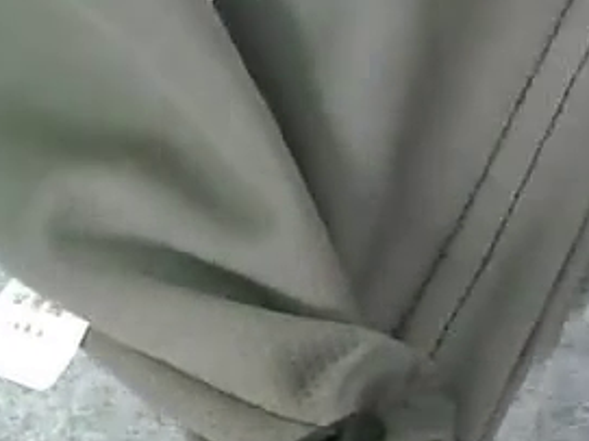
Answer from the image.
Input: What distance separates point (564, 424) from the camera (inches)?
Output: around 8.5 inches
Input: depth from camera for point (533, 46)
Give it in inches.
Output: around 7.6 inches
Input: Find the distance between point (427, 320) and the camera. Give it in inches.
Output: around 7.6 inches
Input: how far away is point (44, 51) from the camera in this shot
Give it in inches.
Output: around 7.2 inches
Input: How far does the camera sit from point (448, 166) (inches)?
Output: around 7.5 inches
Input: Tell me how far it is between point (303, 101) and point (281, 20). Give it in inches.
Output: around 0.6 inches
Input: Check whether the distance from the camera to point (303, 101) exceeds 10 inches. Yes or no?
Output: no
